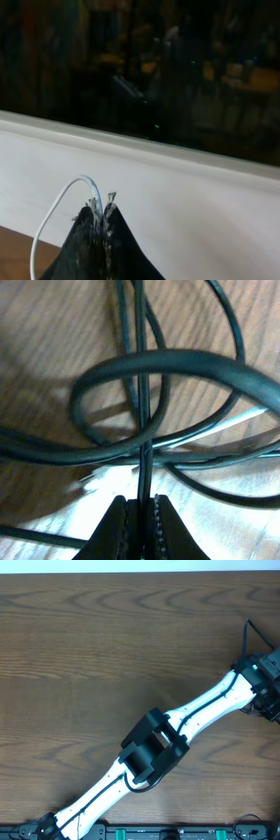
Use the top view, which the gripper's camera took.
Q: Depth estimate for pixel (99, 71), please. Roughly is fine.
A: 52 centimetres
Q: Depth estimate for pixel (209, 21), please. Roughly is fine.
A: 45 centimetres
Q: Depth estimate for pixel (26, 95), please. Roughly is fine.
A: 57 centimetres
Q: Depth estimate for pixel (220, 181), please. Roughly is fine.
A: 50 centimetres
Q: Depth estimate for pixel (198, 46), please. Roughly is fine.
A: 47 centimetres
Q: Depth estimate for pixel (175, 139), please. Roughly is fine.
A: 55 centimetres
